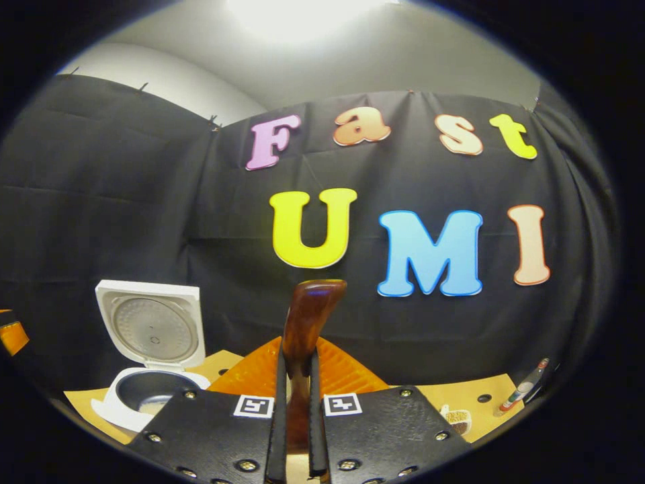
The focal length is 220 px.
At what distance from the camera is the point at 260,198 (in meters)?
0.837

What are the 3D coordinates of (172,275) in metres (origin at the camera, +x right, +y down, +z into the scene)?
(-0.669, 0.174, 0.789)

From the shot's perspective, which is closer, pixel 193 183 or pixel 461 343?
pixel 461 343

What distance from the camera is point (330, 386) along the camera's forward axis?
7.7 cm

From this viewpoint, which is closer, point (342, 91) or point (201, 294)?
point (201, 294)

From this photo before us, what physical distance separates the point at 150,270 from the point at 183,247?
239 mm

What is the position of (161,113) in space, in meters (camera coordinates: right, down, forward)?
(-0.868, -0.848, 0.741)

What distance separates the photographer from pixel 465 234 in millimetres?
591

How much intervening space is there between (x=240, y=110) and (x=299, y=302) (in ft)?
8.288

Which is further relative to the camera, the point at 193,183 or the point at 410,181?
the point at 193,183

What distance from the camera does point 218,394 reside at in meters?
0.057

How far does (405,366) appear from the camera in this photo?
566 mm

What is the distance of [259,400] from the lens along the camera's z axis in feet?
0.194

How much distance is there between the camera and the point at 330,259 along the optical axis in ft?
2.316

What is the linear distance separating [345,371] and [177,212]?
1070mm

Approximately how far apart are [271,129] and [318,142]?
0.280 meters

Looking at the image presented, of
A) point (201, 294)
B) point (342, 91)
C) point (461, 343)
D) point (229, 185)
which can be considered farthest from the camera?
point (342, 91)

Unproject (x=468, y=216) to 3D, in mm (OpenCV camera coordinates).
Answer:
(492, -98, 596)

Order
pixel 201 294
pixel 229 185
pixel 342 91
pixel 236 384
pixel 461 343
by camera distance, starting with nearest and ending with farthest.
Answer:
pixel 236 384 < pixel 461 343 < pixel 201 294 < pixel 229 185 < pixel 342 91

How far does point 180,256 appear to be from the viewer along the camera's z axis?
81.2 cm

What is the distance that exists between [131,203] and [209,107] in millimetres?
1490

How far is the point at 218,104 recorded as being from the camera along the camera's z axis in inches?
61.15

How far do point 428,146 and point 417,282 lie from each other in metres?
0.570
